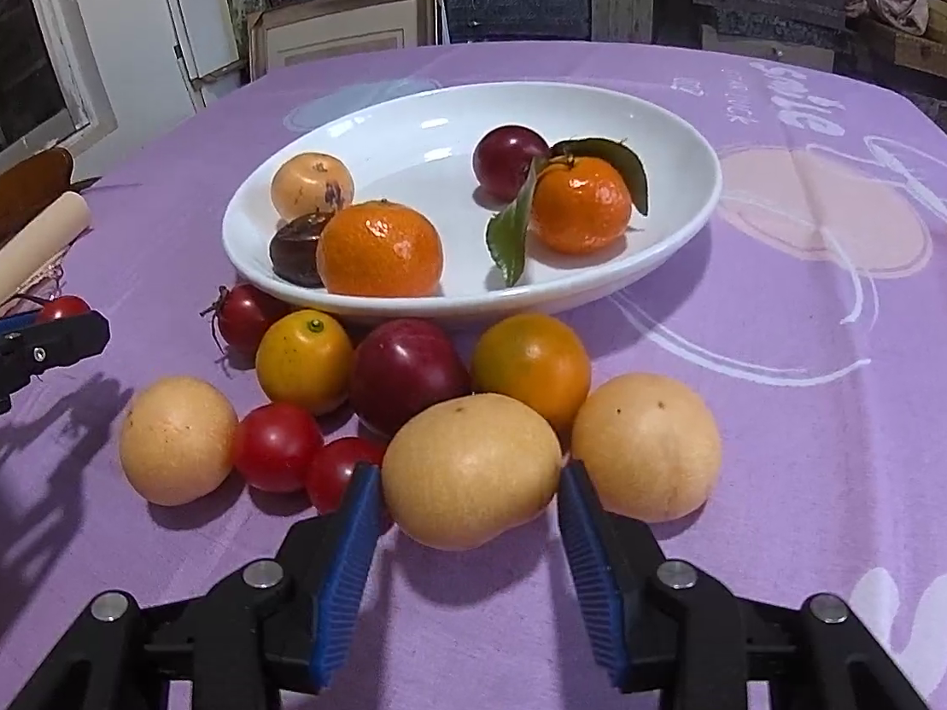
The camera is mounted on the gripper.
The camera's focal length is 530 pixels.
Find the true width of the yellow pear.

Approximately 45 millimeters.

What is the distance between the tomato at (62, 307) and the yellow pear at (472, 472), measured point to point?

Approximately 174 millimeters.

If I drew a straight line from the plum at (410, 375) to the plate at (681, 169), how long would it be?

Approximately 187 millimeters.

